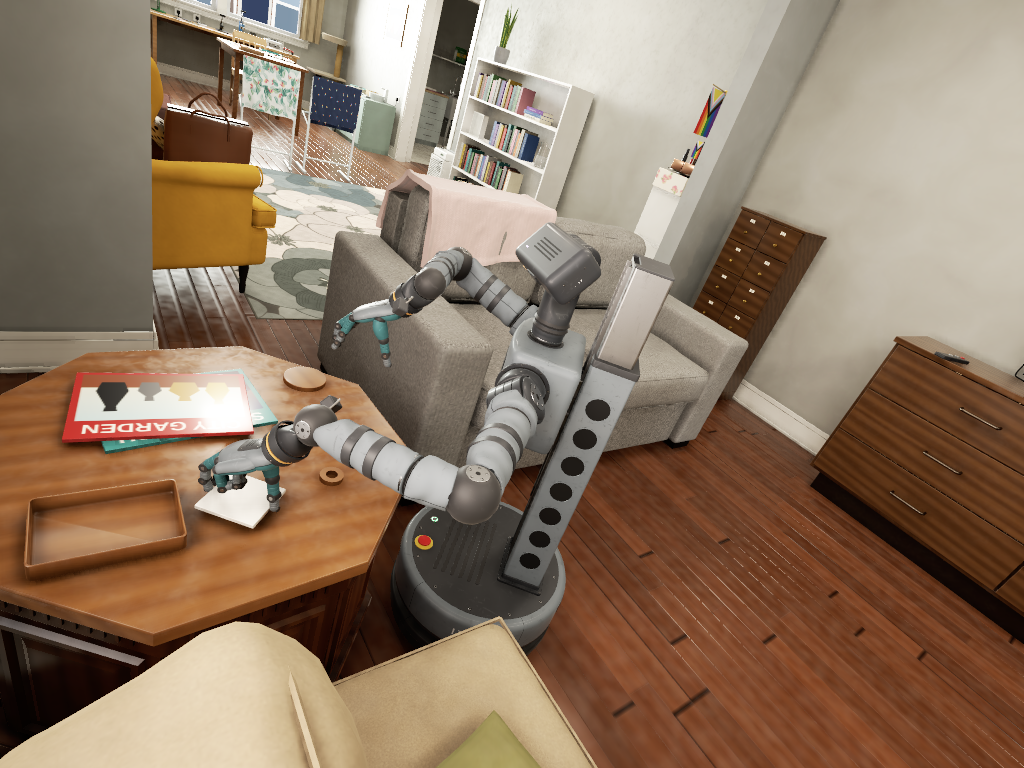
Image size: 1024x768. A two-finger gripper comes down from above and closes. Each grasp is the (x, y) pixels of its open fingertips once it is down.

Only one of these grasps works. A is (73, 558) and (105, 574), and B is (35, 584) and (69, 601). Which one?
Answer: A

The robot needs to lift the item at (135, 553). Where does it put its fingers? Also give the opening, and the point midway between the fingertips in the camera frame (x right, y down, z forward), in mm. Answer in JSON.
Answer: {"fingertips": [[0, 573], [54, 557]], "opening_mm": 54, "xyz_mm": [-638, 240, 707]}

